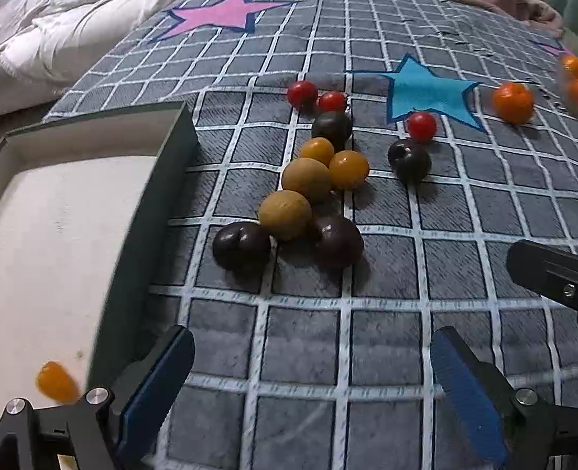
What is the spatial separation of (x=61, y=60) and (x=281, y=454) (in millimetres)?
1449

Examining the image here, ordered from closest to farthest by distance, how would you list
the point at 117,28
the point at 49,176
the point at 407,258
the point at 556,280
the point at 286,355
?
the point at 556,280 < the point at 286,355 < the point at 407,258 < the point at 49,176 < the point at 117,28

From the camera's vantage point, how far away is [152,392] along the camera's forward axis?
0.078 m

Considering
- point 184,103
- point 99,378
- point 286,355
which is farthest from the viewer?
point 184,103

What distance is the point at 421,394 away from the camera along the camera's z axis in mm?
122

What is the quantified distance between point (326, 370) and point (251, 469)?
0.056 m

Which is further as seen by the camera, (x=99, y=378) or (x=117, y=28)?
(x=117, y=28)

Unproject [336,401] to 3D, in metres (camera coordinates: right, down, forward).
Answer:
(0.019, 0.071, 0.125)

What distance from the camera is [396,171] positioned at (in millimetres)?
182

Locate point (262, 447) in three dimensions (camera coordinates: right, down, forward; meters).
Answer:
(-0.013, 0.089, 0.115)

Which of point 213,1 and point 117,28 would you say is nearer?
point 213,1

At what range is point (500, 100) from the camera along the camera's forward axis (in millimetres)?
213

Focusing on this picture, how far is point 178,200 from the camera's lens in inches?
7.49

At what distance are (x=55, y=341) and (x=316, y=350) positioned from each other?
14.3 cm

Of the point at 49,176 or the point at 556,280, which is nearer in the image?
the point at 556,280

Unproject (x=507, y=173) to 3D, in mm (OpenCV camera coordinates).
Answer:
(155, -45, 190)

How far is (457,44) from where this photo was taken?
305mm

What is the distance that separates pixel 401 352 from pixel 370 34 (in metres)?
0.340

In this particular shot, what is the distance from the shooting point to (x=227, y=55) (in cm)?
29.6

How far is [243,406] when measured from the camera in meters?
0.125

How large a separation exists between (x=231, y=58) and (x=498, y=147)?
261 mm

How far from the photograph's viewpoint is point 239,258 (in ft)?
0.484

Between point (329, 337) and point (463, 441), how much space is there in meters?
0.082
